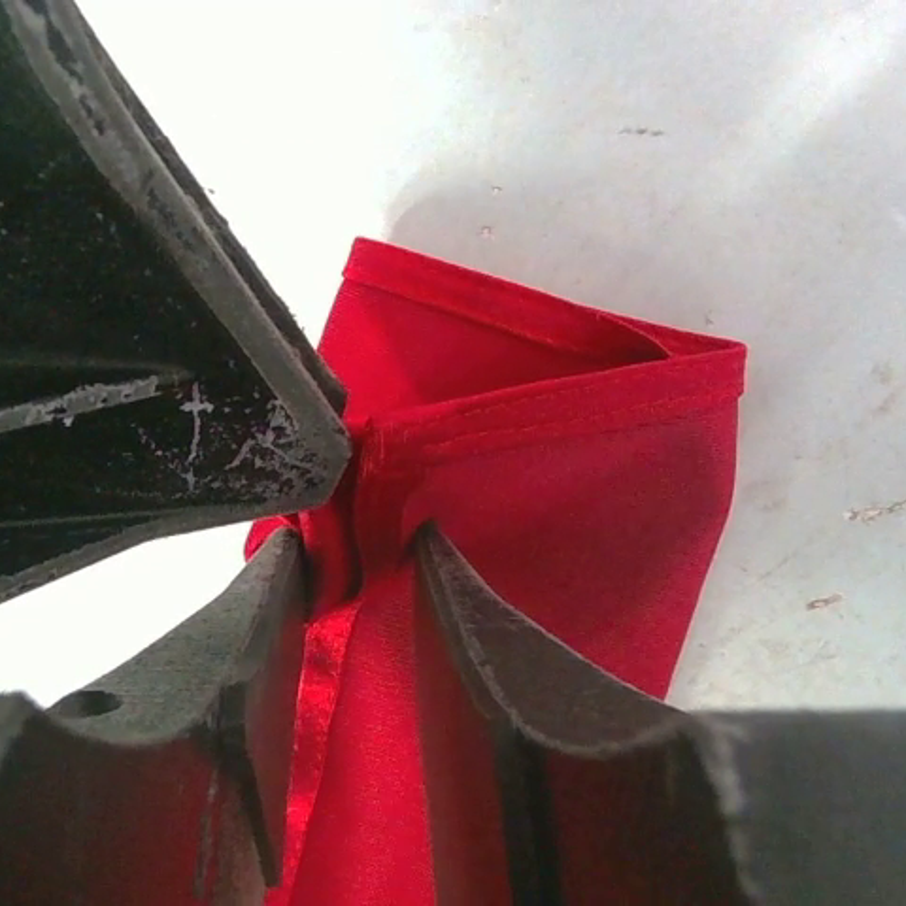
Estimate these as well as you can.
Q1. Which way is the cloth at pixel 538,416 from the fingertips, left or right, and how far (metres)? Number only. Use signs: + is right.
A1. +0.030

Q2. The cloth at pixel 538,416 — how far ahead of the fingertips along the approach axis (metres)? Number only.
A2. 0.007

